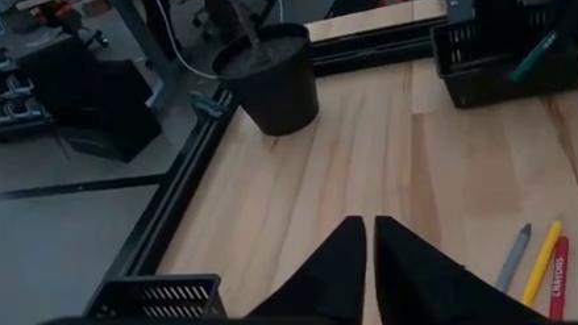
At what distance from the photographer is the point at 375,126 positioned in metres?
0.476

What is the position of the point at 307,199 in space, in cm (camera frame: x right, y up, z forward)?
(2.0, -3.7, 43.0)

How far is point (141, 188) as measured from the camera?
2156 millimetres

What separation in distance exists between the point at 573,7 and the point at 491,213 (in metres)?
0.188

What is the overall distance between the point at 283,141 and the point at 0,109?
306.1 cm

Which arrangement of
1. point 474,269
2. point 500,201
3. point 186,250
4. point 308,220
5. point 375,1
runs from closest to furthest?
point 474,269
point 500,201
point 308,220
point 186,250
point 375,1

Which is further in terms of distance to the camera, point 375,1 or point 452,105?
point 375,1

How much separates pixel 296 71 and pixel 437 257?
1.351 feet

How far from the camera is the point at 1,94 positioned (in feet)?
9.282

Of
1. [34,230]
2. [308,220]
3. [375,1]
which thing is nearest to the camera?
[308,220]

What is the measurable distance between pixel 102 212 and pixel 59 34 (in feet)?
2.796

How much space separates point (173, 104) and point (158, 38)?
549mm

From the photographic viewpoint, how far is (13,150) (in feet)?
9.894

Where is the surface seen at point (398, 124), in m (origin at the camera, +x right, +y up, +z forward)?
(0.123, 0.043, 0.466)

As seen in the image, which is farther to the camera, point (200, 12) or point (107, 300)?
point (200, 12)

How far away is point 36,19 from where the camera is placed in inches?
97.29

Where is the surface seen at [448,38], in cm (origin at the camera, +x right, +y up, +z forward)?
(18.9, 14.6, 48.7)

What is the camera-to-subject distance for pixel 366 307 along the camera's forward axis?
31.9 centimetres

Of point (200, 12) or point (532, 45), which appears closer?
point (532, 45)

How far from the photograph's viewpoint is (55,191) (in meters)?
2.417

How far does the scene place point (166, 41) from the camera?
3.034 metres

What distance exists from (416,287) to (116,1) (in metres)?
2.949

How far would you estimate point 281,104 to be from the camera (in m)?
0.490
